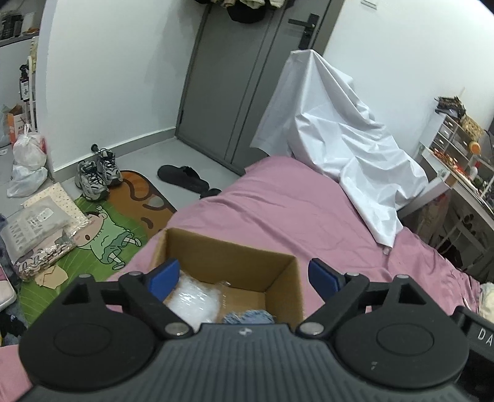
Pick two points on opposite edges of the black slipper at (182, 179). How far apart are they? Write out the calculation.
True size ≈ 11.3 cm
Edges: (180, 187), (187, 166)
Size in pixels = √((187 − 180)² + (187 − 166)²) = 22 px
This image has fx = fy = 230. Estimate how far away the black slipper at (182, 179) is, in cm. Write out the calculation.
Distance from the camera = focal length × true size ÷ size in pixels = 230 × 11.3 ÷ 22 = 118.1 cm
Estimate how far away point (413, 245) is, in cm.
48.5
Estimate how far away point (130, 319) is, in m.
0.058
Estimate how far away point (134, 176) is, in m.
1.067
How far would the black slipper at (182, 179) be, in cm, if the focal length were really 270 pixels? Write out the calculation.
Distance from the camera = focal length × true size ÷ size in pixels = 270 × 11.3 ÷ 22 = 138.7 cm
